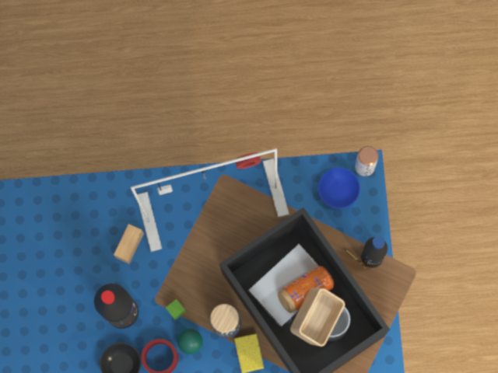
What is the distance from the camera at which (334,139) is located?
436.6 centimetres

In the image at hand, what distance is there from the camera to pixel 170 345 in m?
3.476

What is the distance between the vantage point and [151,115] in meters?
4.397

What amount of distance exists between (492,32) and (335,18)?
20.43 inches

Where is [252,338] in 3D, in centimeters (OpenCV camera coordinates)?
(0.9, 39.7, 349.4)

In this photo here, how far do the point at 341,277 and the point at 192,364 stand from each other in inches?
17.89

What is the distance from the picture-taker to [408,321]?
4235 millimetres

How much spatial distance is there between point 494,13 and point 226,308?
5.302 ft

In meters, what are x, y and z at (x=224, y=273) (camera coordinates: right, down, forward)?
(-0.063, 0.223, 3.436)

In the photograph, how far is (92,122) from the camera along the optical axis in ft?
14.422

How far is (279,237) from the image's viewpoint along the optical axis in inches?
138.89

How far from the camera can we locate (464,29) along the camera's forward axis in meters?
4.436

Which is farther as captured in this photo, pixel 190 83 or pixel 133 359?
pixel 190 83

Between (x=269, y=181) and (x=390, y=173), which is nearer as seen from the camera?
(x=269, y=181)

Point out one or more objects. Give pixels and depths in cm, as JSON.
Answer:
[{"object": "jar", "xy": [302, 287], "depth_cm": 340.6}]

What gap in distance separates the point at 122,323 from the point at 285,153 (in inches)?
44.25

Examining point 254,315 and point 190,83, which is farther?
point 190,83

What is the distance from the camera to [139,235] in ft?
11.604
